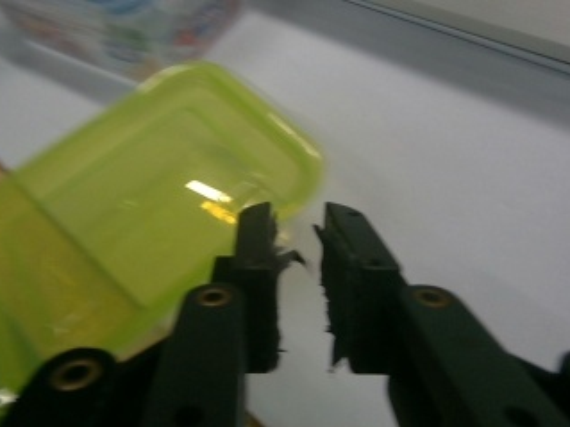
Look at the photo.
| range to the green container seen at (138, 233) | 21.2 centimeters. |
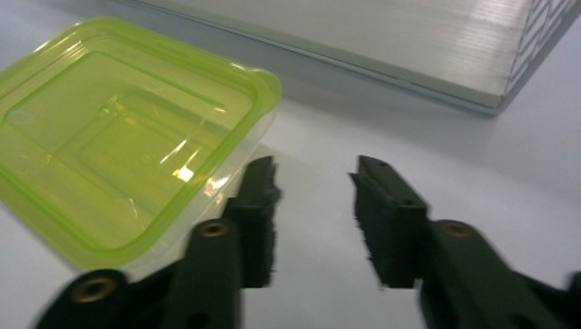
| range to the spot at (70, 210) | 16.5 centimeters. |
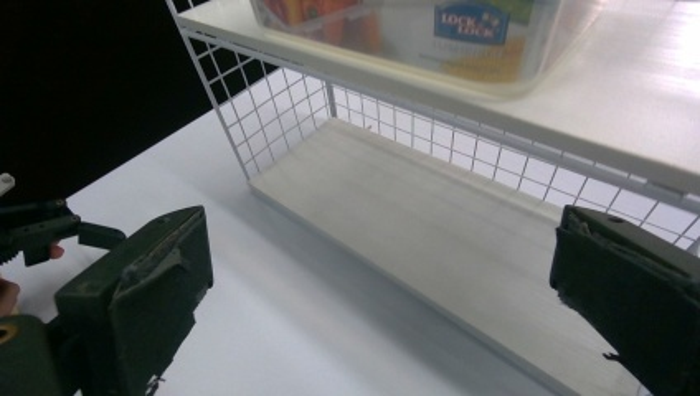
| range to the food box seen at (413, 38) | 16.1 centimeters. |
